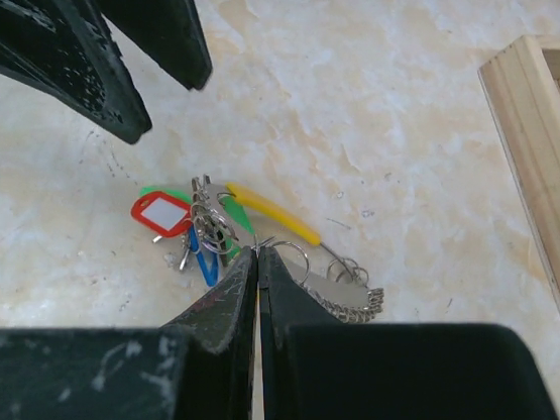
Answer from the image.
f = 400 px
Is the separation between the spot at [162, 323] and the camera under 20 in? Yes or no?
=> Yes
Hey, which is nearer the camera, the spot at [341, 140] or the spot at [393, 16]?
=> spot at [341, 140]
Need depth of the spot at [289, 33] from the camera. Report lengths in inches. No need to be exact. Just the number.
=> 13
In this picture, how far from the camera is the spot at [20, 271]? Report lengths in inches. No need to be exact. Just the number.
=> 9
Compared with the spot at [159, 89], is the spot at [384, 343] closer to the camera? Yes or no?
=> Yes
